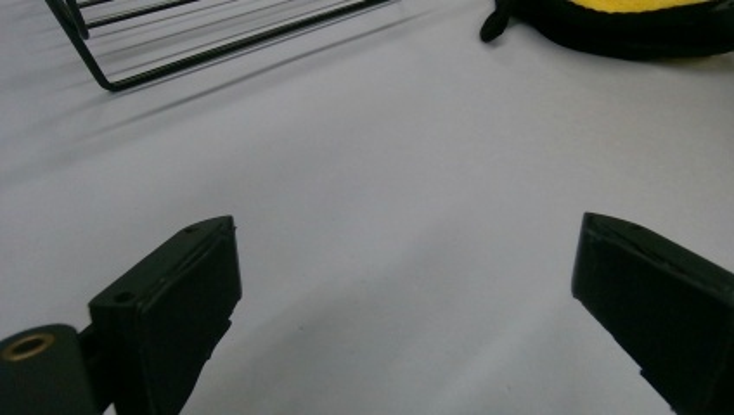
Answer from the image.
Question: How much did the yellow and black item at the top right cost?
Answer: Can't tell from the photo

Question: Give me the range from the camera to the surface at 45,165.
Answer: ~16 centimeters

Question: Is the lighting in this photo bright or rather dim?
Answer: Rather dim

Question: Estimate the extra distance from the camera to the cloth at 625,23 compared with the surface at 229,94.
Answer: ~4 centimeters

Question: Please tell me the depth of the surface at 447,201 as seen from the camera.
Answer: ~17 centimeters

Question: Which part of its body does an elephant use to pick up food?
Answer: An elephant picks up food with its trunk.

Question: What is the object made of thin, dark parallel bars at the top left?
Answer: It looks like part of a black wire rack.

